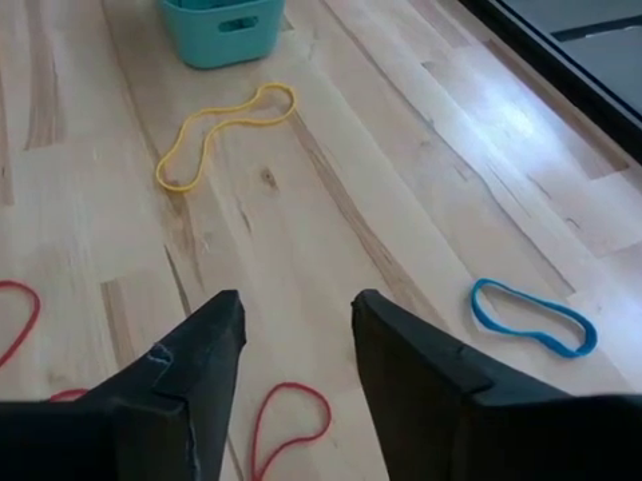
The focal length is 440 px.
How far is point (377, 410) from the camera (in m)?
0.089
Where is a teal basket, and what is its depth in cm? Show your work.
Location: (225, 31)
Endpoints: (171, 34), (277, 34)
Size in pixels = 277 - 171 = 106 px
Physical size ~ 8.8 cm
Distance = focal length * physical size / size in pixels = 440 * 8.8 / 106 = 36.5 cm
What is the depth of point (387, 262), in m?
0.278
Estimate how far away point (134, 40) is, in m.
0.397
